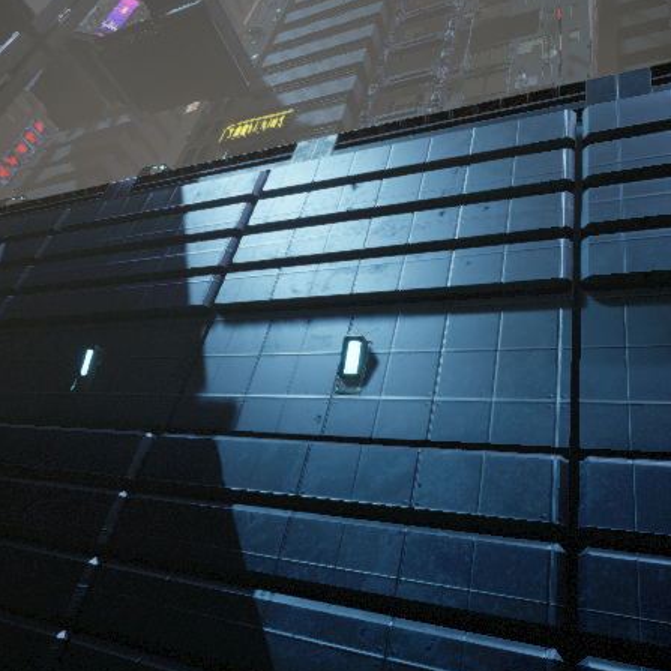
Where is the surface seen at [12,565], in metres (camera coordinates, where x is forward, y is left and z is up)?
(7.15, 4.67, -3.38)

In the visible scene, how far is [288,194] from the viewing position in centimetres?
998

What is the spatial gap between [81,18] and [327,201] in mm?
49674

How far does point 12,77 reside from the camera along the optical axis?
4176 cm

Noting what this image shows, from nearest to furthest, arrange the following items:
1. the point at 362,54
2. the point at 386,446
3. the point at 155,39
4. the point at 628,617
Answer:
the point at 628,617
the point at 386,446
the point at 362,54
the point at 155,39

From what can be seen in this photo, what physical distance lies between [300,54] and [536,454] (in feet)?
129

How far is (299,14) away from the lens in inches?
1660

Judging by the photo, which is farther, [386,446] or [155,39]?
[155,39]

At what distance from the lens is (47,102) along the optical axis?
50479 mm

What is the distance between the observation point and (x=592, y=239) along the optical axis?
6250 mm

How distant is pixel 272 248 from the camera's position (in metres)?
8.99

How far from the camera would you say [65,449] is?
8.15 meters

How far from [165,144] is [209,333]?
50893 mm

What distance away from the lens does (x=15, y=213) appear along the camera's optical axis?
52.9 ft

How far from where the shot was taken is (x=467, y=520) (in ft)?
16.0

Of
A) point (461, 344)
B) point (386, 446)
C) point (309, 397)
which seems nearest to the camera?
point (386, 446)

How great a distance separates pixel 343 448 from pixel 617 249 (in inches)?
171

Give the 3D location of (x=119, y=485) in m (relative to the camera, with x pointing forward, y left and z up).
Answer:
(7.46, 3.26, -2.32)

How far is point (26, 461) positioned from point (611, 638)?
887 cm

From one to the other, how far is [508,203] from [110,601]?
7.75 metres

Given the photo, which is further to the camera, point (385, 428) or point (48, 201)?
point (48, 201)

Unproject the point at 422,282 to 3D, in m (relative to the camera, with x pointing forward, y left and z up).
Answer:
(7.04, -1.29, 0.74)

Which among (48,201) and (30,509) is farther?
(48,201)
